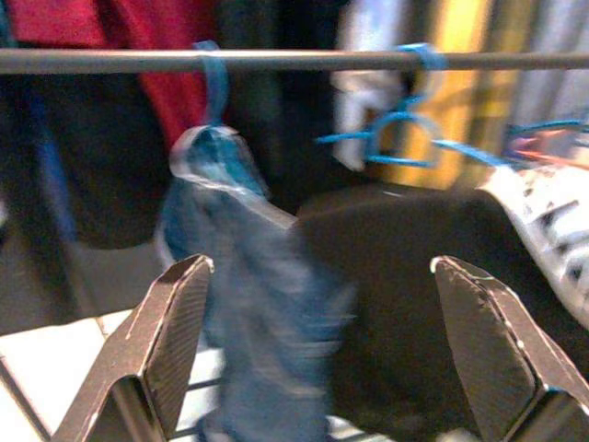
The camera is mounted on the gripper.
How far does the spot at pixel x=460, y=369 lie from the point of view of this shot? 9.5 cm
Compared with the spot at pixel x=208, y=268, is the spot at pixel x=498, y=304 farther from the camera? (yes/no) no
depth from camera for the spot at pixel x=137, y=350 7.0 cm
Looking at this photo, what's the depth of the spot at pixel x=572, y=422? 6.4 cm
Depth reading at the spot at pixel x=508, y=403? 7.4 cm
